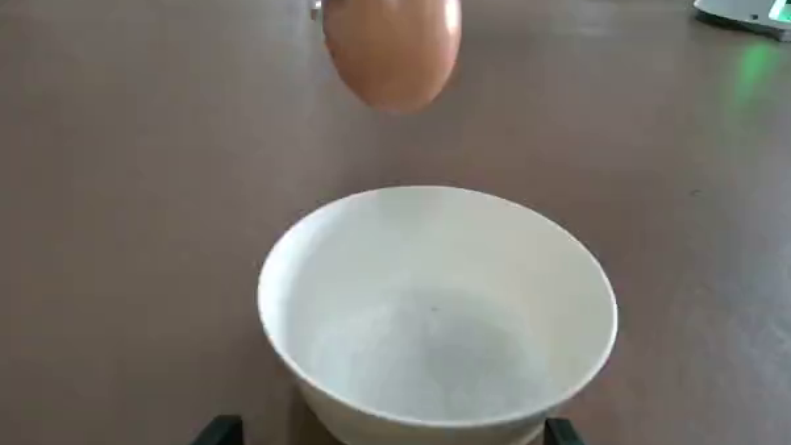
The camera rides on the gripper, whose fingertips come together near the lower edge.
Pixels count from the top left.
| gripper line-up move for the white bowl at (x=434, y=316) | right 1 centimeter and up 2 centimeters |
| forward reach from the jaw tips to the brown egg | 3 centimeters |
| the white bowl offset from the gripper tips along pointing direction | 7 centimeters |
